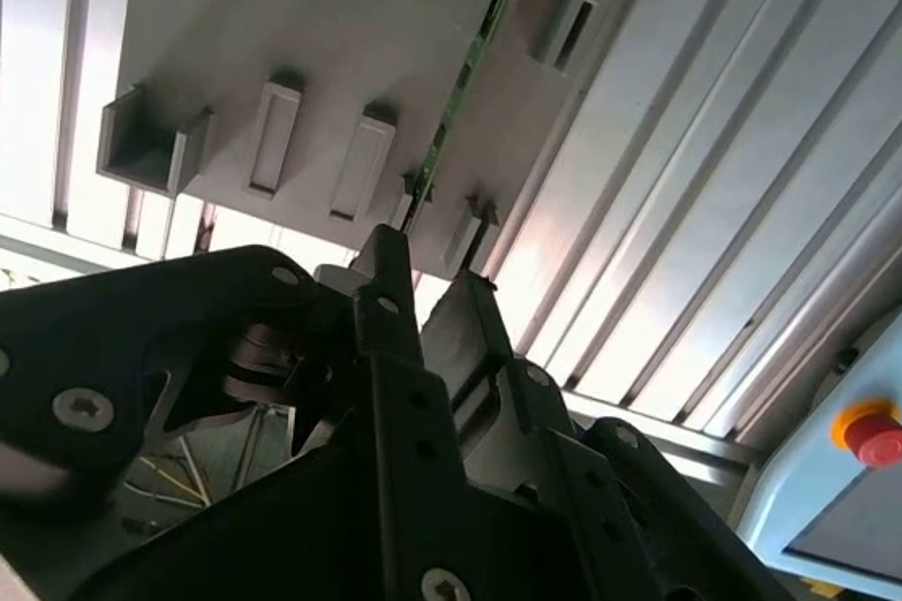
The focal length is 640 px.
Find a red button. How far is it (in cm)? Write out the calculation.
Pixel: (873, 434)
Endpoints: (873, 413), (873, 467)
Apparent size = 467 − 413 = 54 px
True size ≈ 3.0 cm
Depth = focal length × true size ÷ apparent size = 640 × 3.0 ÷ 54 = 35.6 cm
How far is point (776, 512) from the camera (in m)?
0.397
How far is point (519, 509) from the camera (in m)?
0.091
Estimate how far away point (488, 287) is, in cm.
15.5
